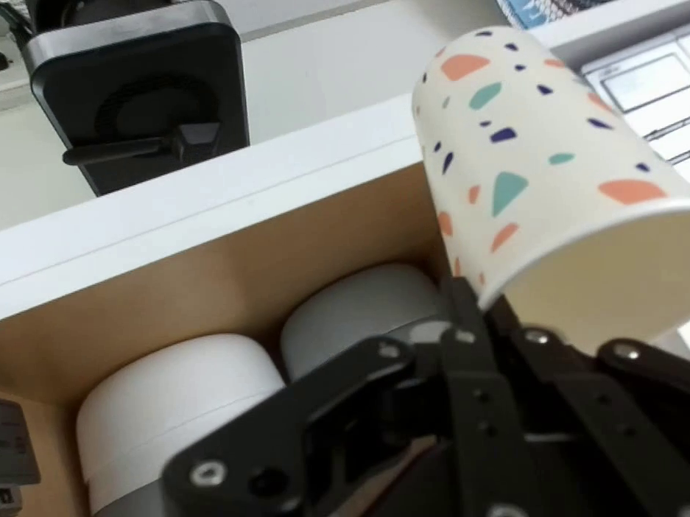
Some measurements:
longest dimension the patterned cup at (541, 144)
About 12.7cm.
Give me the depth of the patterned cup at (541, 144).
About 15.7cm.
